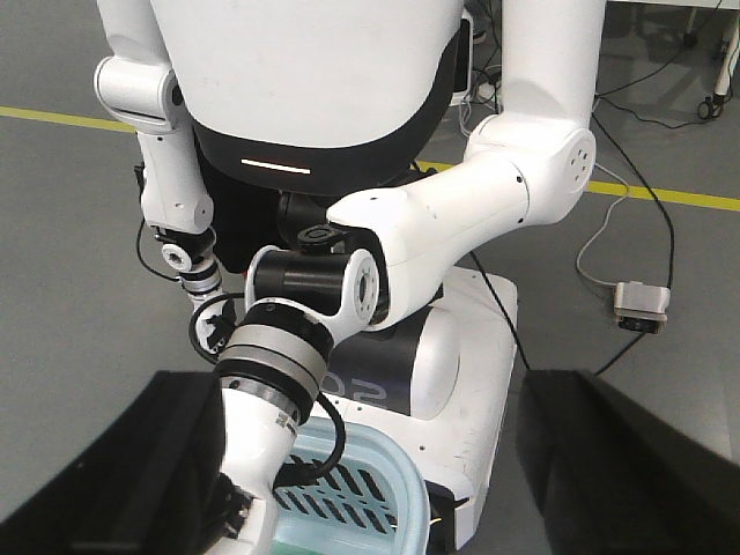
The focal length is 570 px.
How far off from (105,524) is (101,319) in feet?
5.417

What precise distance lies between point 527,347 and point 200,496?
137.8cm

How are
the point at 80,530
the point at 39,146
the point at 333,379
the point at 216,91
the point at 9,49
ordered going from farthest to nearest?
the point at 9,49 → the point at 39,146 → the point at 333,379 → the point at 216,91 → the point at 80,530

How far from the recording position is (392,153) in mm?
545

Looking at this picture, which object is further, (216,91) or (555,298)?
(555,298)

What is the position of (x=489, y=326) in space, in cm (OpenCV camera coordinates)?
(22.3, 12.5, 105.6)

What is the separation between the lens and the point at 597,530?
7.9 cm

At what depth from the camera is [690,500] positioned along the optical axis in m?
0.075

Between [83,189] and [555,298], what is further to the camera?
[83,189]

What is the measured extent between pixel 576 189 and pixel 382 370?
471mm

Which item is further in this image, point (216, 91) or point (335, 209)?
point (216, 91)

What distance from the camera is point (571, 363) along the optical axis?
1.351 meters

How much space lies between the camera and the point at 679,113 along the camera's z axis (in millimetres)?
2046

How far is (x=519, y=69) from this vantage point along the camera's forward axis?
493mm

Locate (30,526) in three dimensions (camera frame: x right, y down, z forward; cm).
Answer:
(-4.4, 3.5, 7.5)

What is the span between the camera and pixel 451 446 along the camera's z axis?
0.896 m

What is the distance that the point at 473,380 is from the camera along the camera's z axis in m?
0.972

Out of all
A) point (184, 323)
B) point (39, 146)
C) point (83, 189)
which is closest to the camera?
point (184, 323)

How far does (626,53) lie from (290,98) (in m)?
2.323

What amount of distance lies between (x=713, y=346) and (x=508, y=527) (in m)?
0.680

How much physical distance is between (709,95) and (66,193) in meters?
2.340

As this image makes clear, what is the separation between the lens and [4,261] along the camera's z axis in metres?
1.770

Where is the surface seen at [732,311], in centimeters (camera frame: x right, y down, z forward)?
(90.0, 12.9, 142.5)
